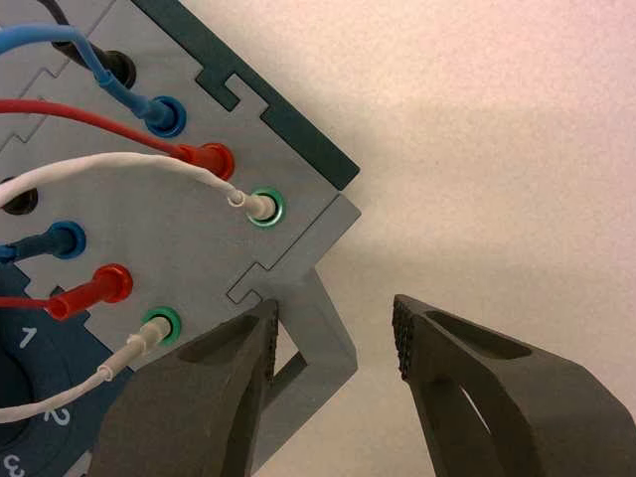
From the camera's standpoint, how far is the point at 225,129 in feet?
0.408

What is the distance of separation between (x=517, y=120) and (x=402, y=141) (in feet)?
0.183

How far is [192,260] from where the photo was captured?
13.0 centimetres

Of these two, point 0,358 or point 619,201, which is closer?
point 0,358

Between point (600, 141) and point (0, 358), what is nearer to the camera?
point (0, 358)

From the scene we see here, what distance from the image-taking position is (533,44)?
7.91 inches

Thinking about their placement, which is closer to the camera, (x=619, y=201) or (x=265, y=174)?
(x=265, y=174)

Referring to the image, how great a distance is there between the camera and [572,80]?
0.664 feet

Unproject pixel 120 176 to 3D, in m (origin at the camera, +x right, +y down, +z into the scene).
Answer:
(-0.060, -0.019, 0.127)

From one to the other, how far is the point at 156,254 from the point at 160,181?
0.023 m

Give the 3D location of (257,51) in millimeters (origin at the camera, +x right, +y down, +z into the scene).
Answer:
(-30, -92, 207)

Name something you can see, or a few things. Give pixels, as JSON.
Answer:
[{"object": "white wire", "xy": [14, 189]}]

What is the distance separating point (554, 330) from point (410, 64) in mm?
154

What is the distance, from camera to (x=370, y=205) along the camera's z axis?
216mm

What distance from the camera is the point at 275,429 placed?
140 millimetres

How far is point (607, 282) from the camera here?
0.706ft

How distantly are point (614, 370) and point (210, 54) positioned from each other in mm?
244

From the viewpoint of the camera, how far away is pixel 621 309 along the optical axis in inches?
8.54
